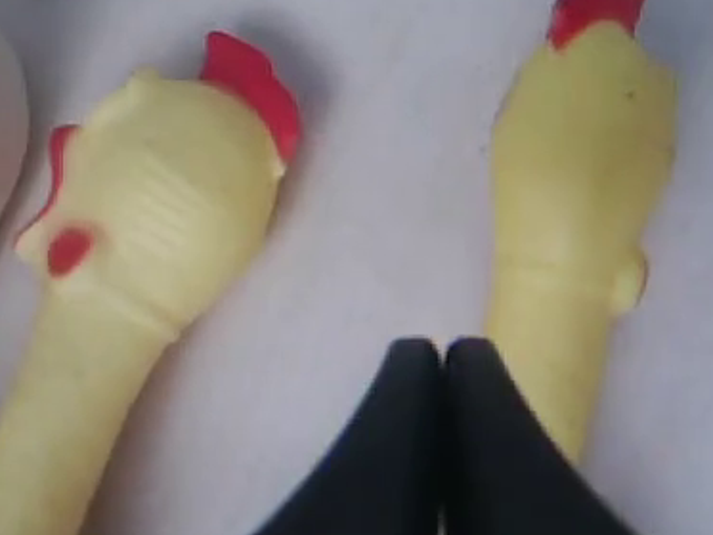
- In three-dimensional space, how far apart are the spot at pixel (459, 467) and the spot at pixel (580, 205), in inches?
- roughly 3.9 in
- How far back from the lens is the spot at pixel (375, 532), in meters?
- I'd say 0.077 m.
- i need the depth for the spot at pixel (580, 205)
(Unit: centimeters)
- It's about 18.0 cm away.
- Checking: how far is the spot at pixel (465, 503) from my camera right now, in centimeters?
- The depth is 8.8 cm.
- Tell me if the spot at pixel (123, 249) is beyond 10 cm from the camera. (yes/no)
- Yes.
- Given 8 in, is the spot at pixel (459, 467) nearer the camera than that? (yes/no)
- Yes.
